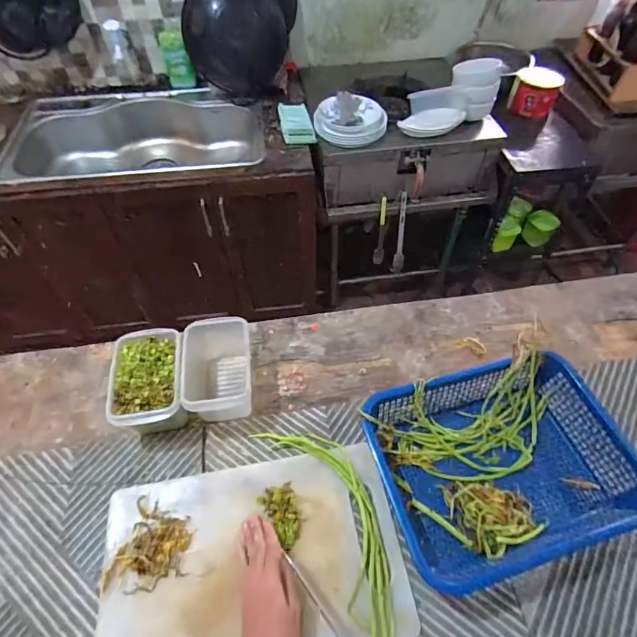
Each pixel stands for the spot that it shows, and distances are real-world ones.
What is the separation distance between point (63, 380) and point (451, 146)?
50.58 inches

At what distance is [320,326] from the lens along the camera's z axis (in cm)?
80.0

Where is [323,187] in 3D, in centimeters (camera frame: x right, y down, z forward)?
(1.7, -43.1, 136.9)

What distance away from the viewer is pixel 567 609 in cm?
53.3

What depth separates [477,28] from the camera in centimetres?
154.9

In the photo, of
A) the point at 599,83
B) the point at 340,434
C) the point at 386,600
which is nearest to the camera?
the point at 386,600

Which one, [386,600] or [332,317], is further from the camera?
[332,317]

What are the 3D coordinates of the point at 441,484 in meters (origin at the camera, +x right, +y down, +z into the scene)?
(0.183, 0.245, 0.615)

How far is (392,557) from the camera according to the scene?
562mm

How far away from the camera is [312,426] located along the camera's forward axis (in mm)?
680

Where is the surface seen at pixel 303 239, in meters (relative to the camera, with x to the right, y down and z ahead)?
(-0.054, -0.292, 1.535)

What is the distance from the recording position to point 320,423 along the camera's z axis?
68.5 cm

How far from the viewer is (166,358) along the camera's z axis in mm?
658

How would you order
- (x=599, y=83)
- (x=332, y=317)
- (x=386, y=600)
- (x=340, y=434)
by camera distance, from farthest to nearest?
(x=599, y=83) → (x=332, y=317) → (x=340, y=434) → (x=386, y=600)

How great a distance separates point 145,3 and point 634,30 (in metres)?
1.531

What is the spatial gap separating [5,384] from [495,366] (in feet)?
2.764

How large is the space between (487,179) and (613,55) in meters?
0.526

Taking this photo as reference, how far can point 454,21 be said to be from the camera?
152.2cm

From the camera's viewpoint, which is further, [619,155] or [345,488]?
[619,155]

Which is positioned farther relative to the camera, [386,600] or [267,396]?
[267,396]

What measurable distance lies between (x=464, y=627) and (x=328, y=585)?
0.580 feet

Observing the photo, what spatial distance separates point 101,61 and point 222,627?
176.4 centimetres

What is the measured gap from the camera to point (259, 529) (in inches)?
22.49
